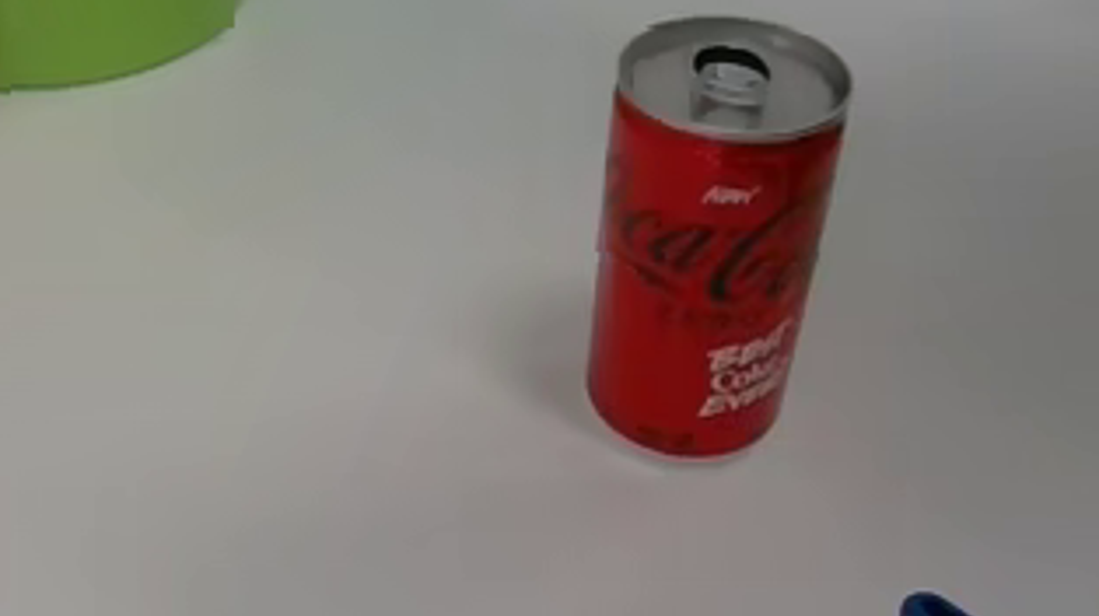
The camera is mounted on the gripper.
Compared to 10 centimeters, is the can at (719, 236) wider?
no
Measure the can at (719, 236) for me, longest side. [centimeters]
10.9 centimeters
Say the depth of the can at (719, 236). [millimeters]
306 millimeters
